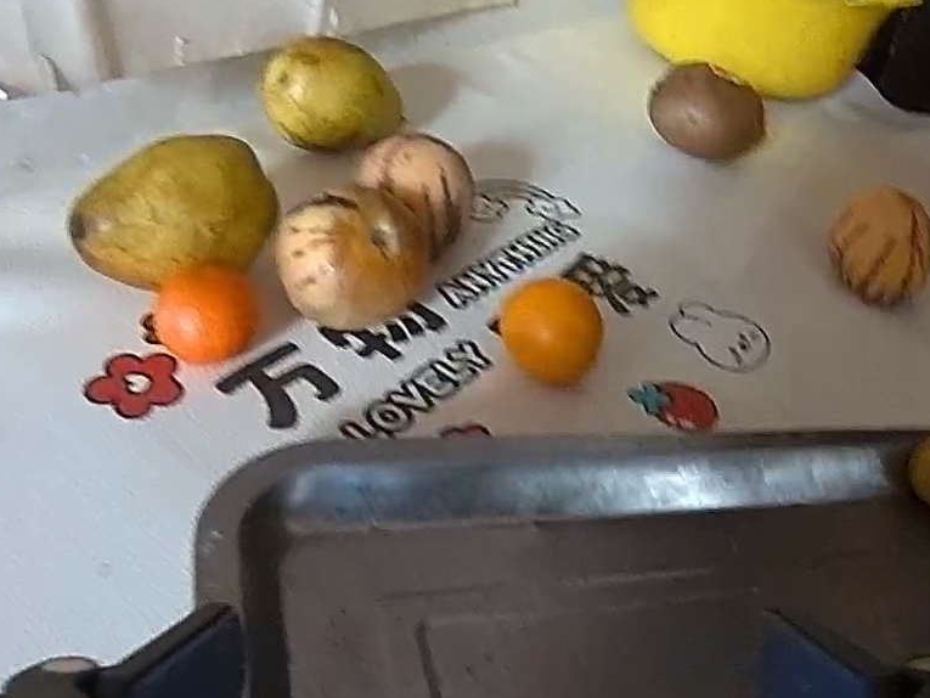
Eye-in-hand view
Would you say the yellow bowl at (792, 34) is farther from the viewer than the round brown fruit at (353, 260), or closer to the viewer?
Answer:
farther
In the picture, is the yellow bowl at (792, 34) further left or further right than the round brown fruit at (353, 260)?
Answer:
right
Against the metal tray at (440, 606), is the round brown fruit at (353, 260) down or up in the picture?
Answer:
up
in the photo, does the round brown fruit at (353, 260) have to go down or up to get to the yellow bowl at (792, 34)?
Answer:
up
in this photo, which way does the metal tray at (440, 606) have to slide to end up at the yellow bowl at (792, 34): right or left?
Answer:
right
